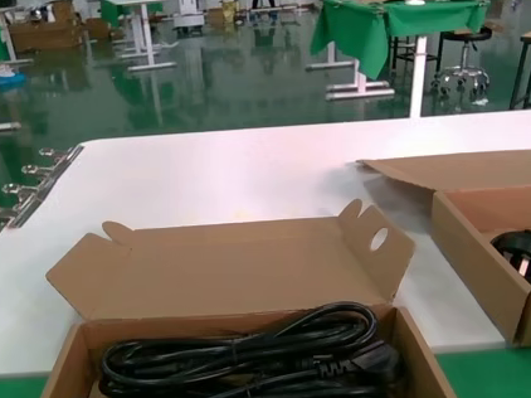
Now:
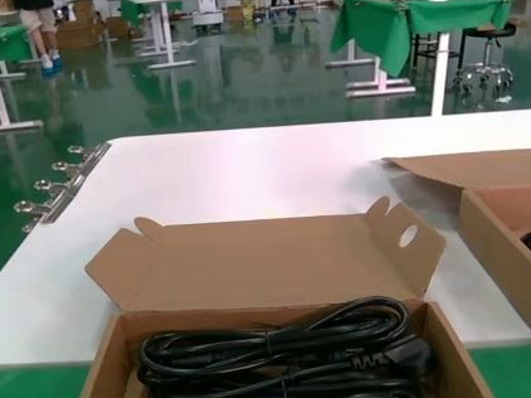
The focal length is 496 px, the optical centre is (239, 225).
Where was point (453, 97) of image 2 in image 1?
[431, 100]
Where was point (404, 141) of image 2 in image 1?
[379, 143]
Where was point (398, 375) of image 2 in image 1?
[365, 383]
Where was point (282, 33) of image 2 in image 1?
[263, 35]
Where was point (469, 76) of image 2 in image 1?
[447, 79]
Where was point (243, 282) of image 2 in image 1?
[211, 288]
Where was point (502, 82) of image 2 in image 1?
[479, 85]
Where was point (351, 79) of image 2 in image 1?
[331, 82]
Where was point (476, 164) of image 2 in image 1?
[448, 166]
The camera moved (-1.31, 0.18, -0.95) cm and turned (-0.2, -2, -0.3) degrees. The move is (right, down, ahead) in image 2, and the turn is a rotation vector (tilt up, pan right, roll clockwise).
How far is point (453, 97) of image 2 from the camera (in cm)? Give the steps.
Match in image 1: (431, 100)
Lens distortion: small
Without the rotation = (431, 100) rotated by (0.2, 2, 0.3) degrees = (452, 97)
Disparity in x = 452 - 453 = -1 px, too small to triangulate
Estimated depth ≈ 350.8 cm
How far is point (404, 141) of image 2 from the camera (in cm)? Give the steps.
Match in image 1: (379, 143)
Lens distortion: small
Without the rotation = (379, 143) rotated by (0.2, 2, 0.3) degrees = (398, 141)
Disparity in x = 398 - 404 = -6 px, too small to triangulate
Estimated depth ≈ 74.2 cm
